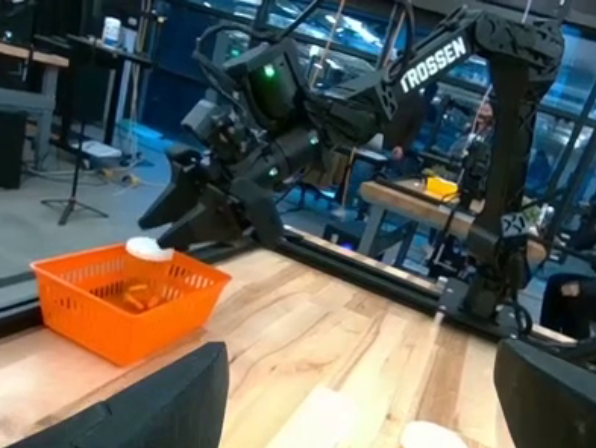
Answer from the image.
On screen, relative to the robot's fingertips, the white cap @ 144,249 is higher.
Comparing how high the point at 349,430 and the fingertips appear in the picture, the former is lower.
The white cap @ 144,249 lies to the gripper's left.
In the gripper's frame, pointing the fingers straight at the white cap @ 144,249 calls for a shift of 7 inches left and 3 inches down.
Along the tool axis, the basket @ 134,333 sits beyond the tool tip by 10 inches.
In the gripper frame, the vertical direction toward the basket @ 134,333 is down.
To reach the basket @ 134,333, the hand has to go left.
